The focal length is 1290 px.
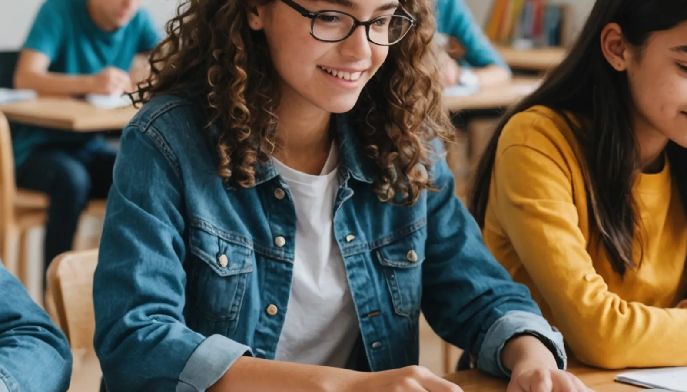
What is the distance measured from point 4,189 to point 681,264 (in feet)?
7.06

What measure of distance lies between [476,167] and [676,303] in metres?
0.34

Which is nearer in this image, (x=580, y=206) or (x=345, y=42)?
(x=345, y=42)

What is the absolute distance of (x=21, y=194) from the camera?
154 inches

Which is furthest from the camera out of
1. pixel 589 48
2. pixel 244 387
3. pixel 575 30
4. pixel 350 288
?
pixel 575 30

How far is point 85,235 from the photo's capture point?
16.0ft

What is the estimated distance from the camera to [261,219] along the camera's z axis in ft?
4.95

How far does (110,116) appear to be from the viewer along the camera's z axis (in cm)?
354

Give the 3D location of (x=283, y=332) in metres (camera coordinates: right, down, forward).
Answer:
(-0.07, 0.16, 1.54)

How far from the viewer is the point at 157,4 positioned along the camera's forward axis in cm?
524

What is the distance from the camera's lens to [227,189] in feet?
4.88

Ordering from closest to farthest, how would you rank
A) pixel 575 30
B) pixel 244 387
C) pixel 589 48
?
pixel 244 387 → pixel 589 48 → pixel 575 30

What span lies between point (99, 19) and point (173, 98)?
2824mm

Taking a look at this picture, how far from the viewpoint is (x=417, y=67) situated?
162 cm

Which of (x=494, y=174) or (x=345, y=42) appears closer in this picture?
(x=345, y=42)

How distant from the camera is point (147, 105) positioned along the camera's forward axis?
1.52 metres

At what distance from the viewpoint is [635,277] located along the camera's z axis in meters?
1.81

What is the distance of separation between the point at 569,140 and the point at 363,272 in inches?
16.3

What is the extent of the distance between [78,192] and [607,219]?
2.29 meters

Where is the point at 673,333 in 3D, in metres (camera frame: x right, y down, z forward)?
(0.39, 0.16, 1.59)

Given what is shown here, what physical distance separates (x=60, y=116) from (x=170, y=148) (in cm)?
214

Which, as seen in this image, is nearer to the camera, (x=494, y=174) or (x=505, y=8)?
(x=494, y=174)

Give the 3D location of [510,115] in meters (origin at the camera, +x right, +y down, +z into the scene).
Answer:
(0.24, -0.11, 1.85)
